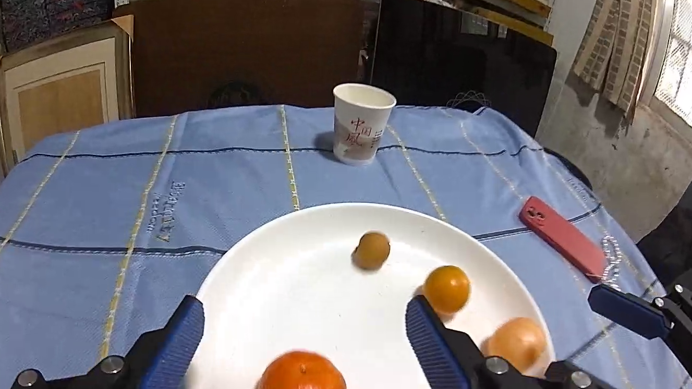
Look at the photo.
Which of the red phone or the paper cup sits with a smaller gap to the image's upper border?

The paper cup.

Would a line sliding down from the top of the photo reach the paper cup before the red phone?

Yes.

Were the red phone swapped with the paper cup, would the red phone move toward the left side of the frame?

Yes.

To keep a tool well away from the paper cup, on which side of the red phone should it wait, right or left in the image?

Right.

